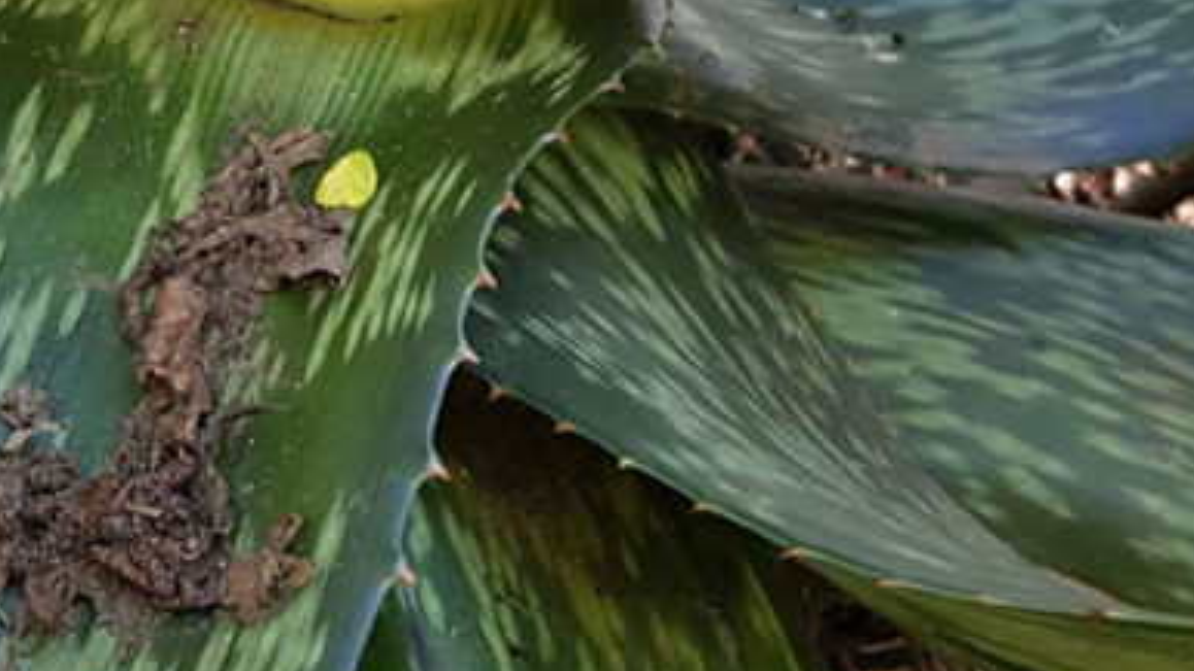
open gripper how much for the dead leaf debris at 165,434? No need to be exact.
Around 2 inches across.
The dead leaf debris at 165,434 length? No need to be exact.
Probably 4 inches.
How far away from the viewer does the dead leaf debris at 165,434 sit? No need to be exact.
22 inches from the camera.
